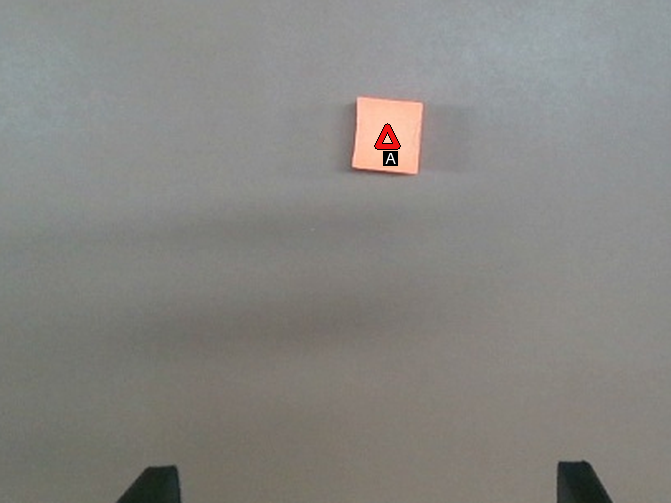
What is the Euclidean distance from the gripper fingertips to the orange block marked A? 447 millimeters
